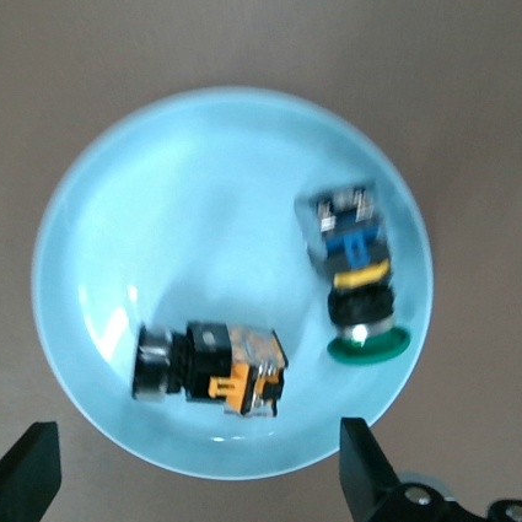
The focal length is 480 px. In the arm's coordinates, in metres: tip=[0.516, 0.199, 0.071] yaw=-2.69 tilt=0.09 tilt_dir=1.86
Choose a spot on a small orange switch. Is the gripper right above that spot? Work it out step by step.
Small orange switch: at (215, 367)
Spot straight below the gripper: (209, 376)
Gap right in the image ≈ 0.003 m
Gap up in the image ≈ 0.004 m
Image right, in the arm's axes = (cos(yaw), sin(yaw)) = (cos(-2.69), sin(-2.69)) = (-0.900, -0.436)
Image up, in the arm's axes = (-sin(yaw), cos(yaw)) = (0.436, -0.900)
Move = gap right × image right + gap up × image up = 0.003 × (-0.900, -0.436) + 0.004 × (0.436, -0.900) = (-0.001, -0.005) m
Goal = tip + move = (0.516, 0.199) + (-0.001, -0.005) = (0.515, 0.194) m
Length of the move = √((-0.001)² + (-0.005)²) = 0.005 m
Lined up (within 0.02 m)? 0.005 < 0.02, so yes
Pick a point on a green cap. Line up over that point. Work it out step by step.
Green cap: at (355, 278)
Spot straight below the gripper: (209, 376)
Gap right in the image ≈ 0.063 m
Gap up in the image ≈ 0.043 m
Image right, in the arm's axes = (cos(yaw), sin(yaw)) = (cos(-2.69), sin(-2.69)) = (-0.900, -0.436)
Image up, in the arm's axes = (-sin(yaw), cos(yaw)) = (0.436, -0.900)
Move = gap right × image right + gap up × image up = 0.063 × (-0.900, -0.436) + 0.043 × (0.436, -0.900) = (-0.038, -0.066) m
Goal = tip + move = (0.516, 0.199) + (-0.038, -0.066) = (0.478, 0.133) m
Length of the move = √((-0.038)² + (-0.066)²) = 0.076 m
Lined up before moving (within 0.02 m)? 0.076 ≥ 0.02, so no
